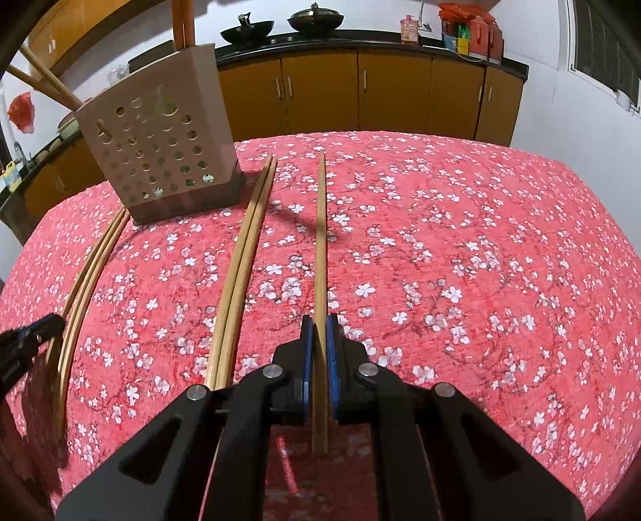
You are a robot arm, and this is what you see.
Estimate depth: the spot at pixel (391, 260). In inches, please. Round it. Its depth is about 6 inches.
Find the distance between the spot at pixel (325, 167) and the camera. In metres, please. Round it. It's about 0.24 metres away.
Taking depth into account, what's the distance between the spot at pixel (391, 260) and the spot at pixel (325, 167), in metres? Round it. It comes to 0.13 metres.
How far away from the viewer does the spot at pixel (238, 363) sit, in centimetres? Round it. It's about 12 centimetres away.
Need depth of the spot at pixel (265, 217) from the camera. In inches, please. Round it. Its depth is about 8 inches.
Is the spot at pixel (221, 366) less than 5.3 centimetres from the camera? No.
